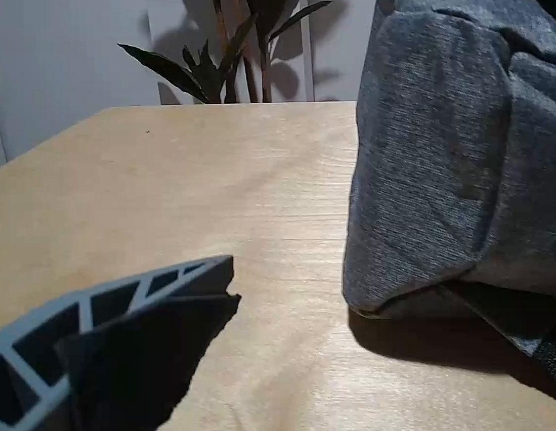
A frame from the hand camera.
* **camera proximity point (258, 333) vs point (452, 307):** Point (452, 307).
